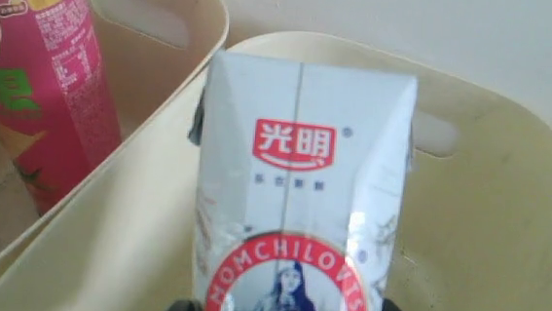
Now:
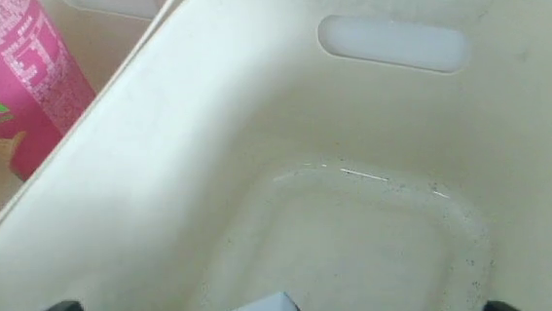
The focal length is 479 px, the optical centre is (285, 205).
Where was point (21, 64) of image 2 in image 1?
[65, 71]
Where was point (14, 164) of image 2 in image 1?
[21, 159]
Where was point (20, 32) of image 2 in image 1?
[73, 42]
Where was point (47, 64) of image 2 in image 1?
[86, 74]
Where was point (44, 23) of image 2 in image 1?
[92, 36]
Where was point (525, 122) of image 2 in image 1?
[498, 211]
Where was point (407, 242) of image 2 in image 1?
hidden
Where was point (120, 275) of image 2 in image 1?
[123, 285]
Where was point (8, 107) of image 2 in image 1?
[40, 106]
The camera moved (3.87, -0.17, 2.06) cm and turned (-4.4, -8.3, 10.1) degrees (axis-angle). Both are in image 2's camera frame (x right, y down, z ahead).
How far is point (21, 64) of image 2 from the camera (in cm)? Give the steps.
Same point in image 1: (65, 71)
Lens distortion: small
Without the rotation = (65, 71) rotated by (4.4, 8.3, -10.1) degrees = (118, 73)
Shift in x = 118 - 21 = 97 px
Pixels from centre = 118 - 285 = -167 px
Depth = (focal length * move right - pixels from centre * move ahead) / shift = (479 * 3.87 - (-167) * 2.06) / 97 = (1853.73 - (-344.02)) / 97 = 2197.75 / 97 = 22.7 cm
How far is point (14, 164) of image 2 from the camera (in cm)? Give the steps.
Same point in image 1: (21, 159)
Lens distortion: small
Without the rotation = (21, 159) rotated by (4.4, 8.3, -10.1) degrees = (97, 165)
Shift in x = 97 - 14 = 83 px
Pixels from centre = 97 - 285 = -188 px
Depth = (focal length * move right - pixels from centre * move ahead) / shift = (479 * 3.87 - (-188) * 2.06) / 83 = (1853.73 - (-387.28)) / 83 = 2241.01 / 83 = 27.0 cm
